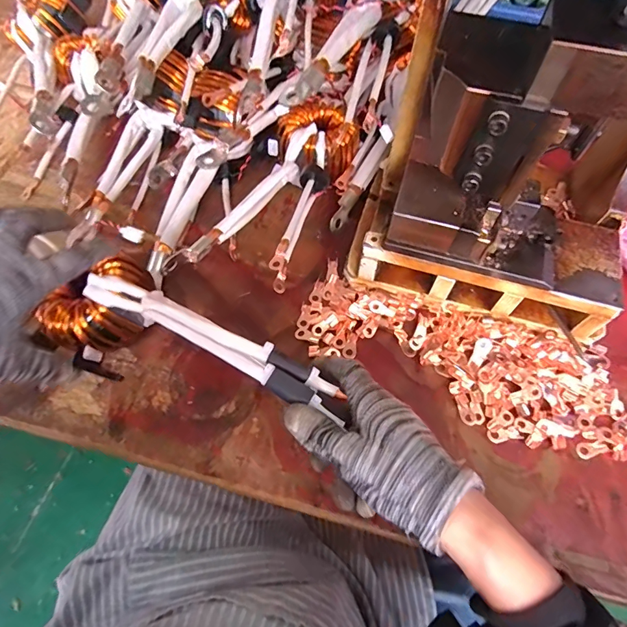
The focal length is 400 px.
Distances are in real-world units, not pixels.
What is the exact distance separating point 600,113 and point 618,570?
11.61 inches

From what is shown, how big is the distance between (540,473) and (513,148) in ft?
0.775

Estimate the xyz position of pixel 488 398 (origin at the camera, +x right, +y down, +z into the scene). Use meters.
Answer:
(0.143, 0.069, 0.331)

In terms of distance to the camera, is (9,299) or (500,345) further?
(500,345)

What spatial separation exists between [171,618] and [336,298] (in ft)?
0.987

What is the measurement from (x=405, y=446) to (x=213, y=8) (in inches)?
16.81

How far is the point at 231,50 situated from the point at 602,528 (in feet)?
1.828

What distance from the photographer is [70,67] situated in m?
0.449

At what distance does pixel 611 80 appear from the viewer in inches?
7.40

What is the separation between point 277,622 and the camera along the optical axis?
329mm

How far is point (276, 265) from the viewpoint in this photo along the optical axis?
0.327 metres

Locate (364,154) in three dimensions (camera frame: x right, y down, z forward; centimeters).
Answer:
(5.4, -16.9, 43.0)

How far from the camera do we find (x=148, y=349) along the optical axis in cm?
35.5

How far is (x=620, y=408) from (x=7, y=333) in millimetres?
448

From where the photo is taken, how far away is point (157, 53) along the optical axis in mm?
351

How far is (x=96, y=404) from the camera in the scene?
0.332m

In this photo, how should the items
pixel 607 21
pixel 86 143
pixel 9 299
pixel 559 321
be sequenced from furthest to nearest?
1. pixel 86 143
2. pixel 559 321
3. pixel 9 299
4. pixel 607 21

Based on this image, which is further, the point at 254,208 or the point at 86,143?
the point at 86,143

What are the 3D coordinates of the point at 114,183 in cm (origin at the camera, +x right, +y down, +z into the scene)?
(-20.4, -13.4, 41.4)

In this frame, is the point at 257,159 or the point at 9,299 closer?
the point at 9,299

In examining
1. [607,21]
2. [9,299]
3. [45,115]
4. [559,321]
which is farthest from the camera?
[45,115]

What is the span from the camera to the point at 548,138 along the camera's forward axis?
0.721ft

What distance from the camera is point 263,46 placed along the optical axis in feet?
1.204
